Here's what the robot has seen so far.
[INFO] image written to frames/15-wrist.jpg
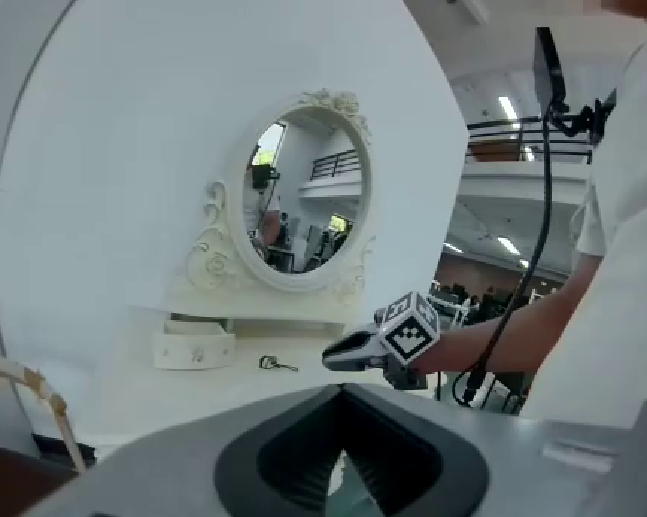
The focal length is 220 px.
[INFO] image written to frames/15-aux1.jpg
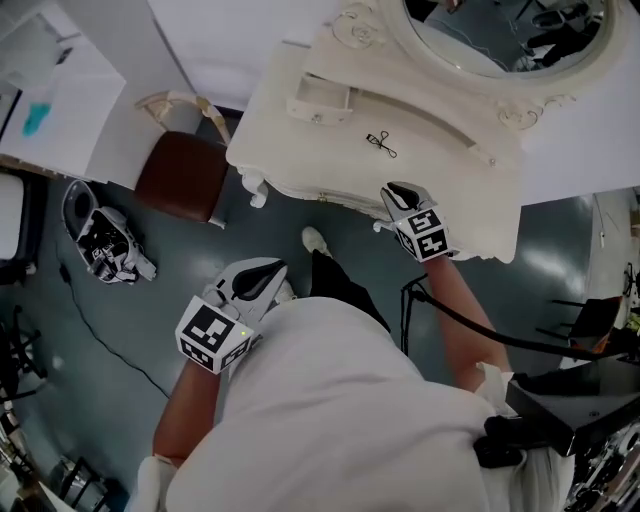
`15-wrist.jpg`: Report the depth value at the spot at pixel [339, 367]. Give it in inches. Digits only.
14.4
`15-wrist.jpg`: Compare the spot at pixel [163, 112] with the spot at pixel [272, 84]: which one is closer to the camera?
spot at pixel [163, 112]
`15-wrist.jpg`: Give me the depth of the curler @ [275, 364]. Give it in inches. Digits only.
23.1
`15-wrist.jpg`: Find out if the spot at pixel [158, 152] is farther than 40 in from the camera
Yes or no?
no
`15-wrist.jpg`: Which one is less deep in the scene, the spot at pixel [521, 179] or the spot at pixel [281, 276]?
spot at pixel [281, 276]
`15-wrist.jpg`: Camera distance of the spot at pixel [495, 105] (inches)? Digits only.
138.5
